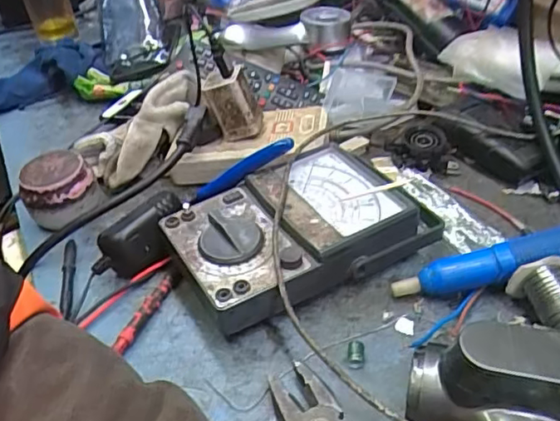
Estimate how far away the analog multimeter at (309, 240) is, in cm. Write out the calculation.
Opposite edges: (201, 303), (427, 207)
Real span ≈ 18.7 cm
Span in pixels = sqrt((427 - 201)^2 + (303 - 207)^2) = 246 px
Focal length ≈ 580 px
Distance from the camera = focal length * real span / span in pixels = 580 * 18.7 / 246 = 44.1 cm
